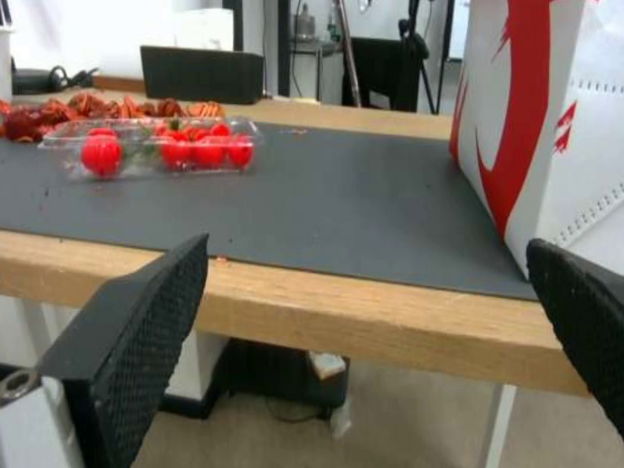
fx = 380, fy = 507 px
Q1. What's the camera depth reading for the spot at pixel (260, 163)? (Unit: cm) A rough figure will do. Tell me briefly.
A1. Estimated at 44 centimetres.

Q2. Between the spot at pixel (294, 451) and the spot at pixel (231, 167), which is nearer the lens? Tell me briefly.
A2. The spot at pixel (231, 167) is closer to the camera.

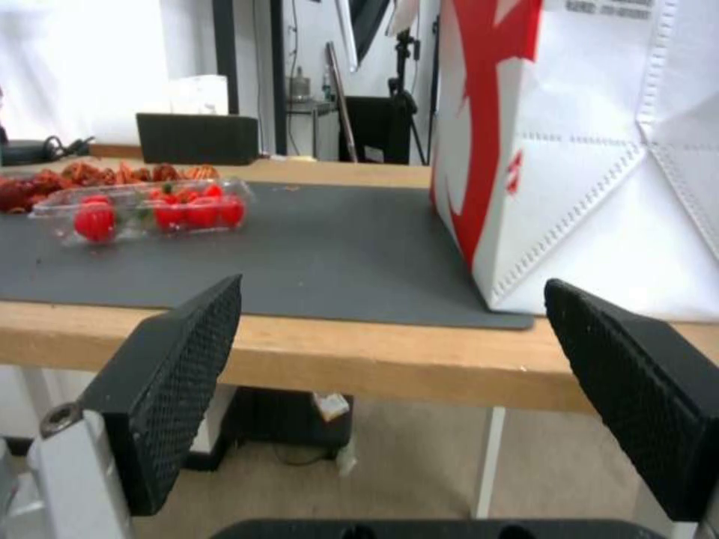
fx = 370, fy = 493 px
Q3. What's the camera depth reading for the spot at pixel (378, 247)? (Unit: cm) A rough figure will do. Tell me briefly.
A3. Estimated at 37 centimetres.

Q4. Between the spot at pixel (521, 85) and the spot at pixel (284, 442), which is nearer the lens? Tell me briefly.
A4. The spot at pixel (521, 85) is closer to the camera.

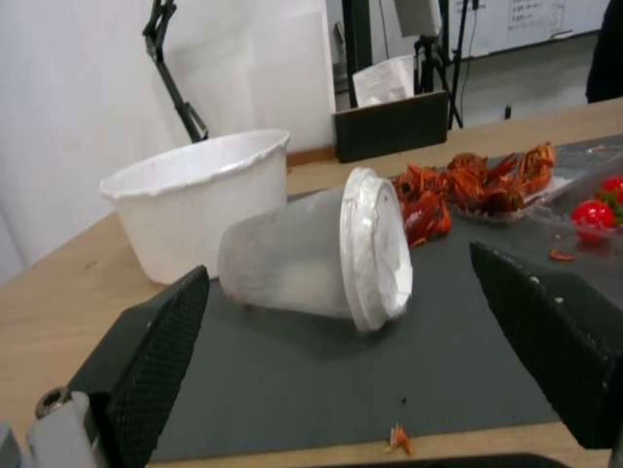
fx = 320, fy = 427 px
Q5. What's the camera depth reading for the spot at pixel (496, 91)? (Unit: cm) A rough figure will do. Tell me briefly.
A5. Estimated at 255 centimetres.

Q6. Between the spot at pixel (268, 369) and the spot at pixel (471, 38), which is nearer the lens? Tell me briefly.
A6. The spot at pixel (268, 369) is closer to the camera.

